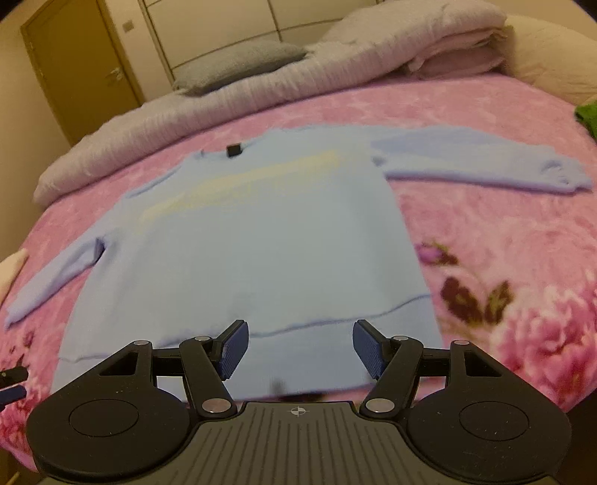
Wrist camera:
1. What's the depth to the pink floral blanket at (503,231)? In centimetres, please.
22.4 centimetres
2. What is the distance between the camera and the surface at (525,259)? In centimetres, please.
19.3 centimetres
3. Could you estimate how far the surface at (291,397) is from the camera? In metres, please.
0.192 metres
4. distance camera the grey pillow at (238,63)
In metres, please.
0.660 metres
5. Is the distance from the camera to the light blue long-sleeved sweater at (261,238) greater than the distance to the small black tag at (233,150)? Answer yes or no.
No
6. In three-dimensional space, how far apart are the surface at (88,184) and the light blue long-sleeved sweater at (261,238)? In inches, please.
34.7 inches
